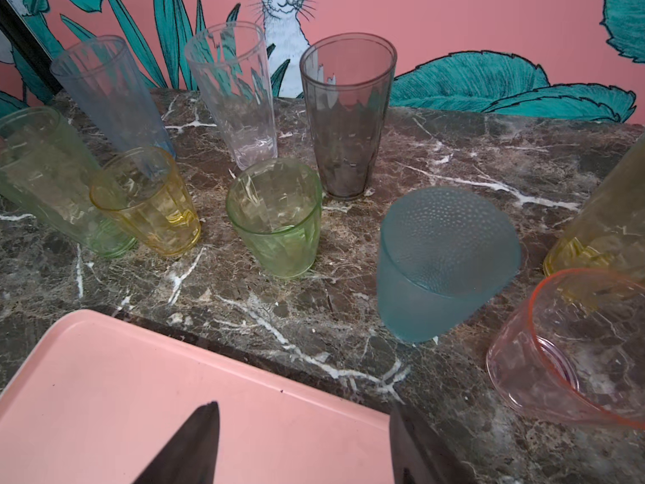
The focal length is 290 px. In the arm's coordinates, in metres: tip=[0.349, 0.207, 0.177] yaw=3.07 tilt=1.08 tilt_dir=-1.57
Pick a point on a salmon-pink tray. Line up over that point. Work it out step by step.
Salmon-pink tray: at (109, 385)
Spot straight below the gripper: (326, 449)
Gap right in the picture ≈ -0.200 m
Gap up in the picture ≈ 0.051 m
Picture right, in the arm's axes = (cos(yaw), sin(yaw)) = (cos(3.07), sin(3.07)) = (-0.997, 0.072)
Picture up, in the arm's axes = (-sin(yaw), cos(yaw)) = (-0.072, -0.997)
Move = gap right · picture right + gap up · picture up = -0.200 · (-0.997, 0.072) + 0.051 · (-0.072, -0.997) = (0.196, -0.065) m
Target = tip + move = (0.349, 0.207) + (0.196, -0.065) = (0.545, 0.142) m
Distance to move = √(0.196² + (-0.065)²) = 0.206 m
Lined up before moving (within 0.02 m)? 0.206 ≥ 0.02, so no
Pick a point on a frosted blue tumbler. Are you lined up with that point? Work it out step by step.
Frosted blue tumbler: at (129, 125)
Spot straight below the gripper: (326, 449)
Gap right in the picture ≈ -0.220 m
Gap up in the picture ≈ 0.313 m
Picture right, in the arm's axes = (cos(yaw), sin(yaw)) = (cos(3.07), sin(3.07)) = (-0.997, 0.072)
Picture up, in the arm's axes = (-sin(yaw), cos(yaw)) = (-0.072, -0.997)
Move = gap right · picture right + gap up · picture up = -0.220 · (-0.997, 0.072) + 0.313 · (-0.072, -0.997) = (0.197, -0.328) m
Target = tip + move = (0.349, 0.207) + (0.197, -0.328) = (0.546, -0.121) m
Distance to move = √(0.197² + (-0.328)²) = 0.383 m
Lined up (within 0.02 m)? 0.383 ≥ 0.02, so no
